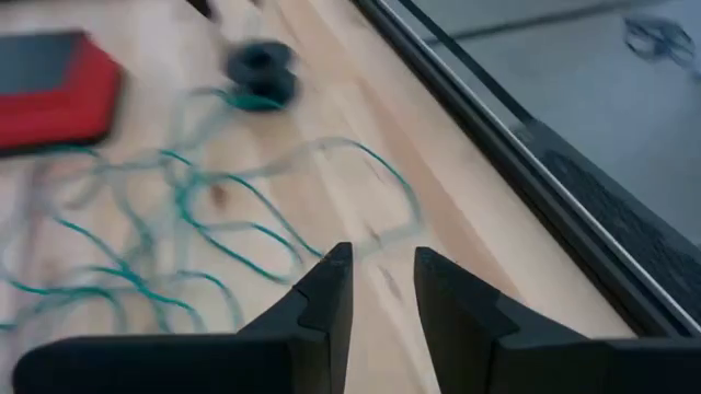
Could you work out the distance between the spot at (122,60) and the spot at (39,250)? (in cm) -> That's roughly 23.3 cm.
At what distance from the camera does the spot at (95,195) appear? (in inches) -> 10.8 in from the camera.
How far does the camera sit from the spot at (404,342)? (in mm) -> The spot at (404,342) sits about 214 mm away.
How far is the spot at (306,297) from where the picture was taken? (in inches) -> About 2.8 in.
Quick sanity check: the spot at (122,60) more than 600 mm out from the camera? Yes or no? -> No
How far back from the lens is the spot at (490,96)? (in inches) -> Estimated at 61.8 in.
